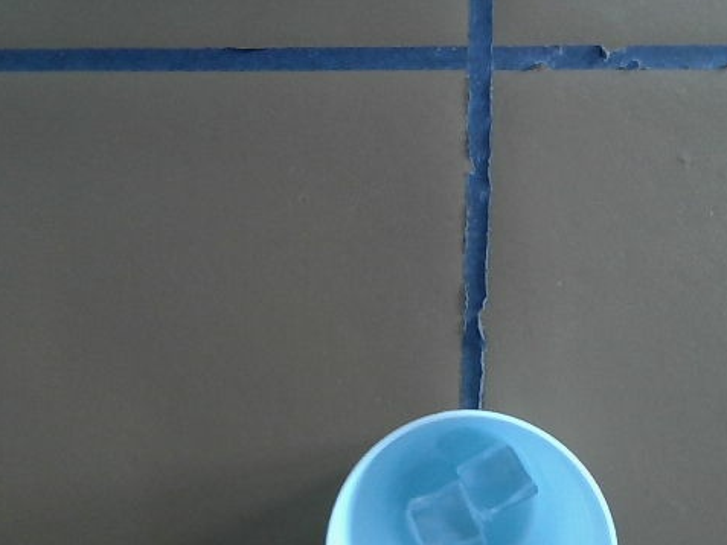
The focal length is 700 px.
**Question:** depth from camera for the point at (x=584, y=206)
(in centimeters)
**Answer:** 27.0 centimeters

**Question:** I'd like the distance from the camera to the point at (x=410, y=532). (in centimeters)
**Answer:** 25.5 centimeters

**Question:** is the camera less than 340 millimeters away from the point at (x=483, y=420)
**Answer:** yes

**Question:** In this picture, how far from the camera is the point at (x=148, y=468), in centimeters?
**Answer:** 28.0 centimeters

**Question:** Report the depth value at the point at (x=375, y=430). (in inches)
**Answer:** 10.6 inches

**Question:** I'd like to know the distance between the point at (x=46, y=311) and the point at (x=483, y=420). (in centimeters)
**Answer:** 18.9 centimeters

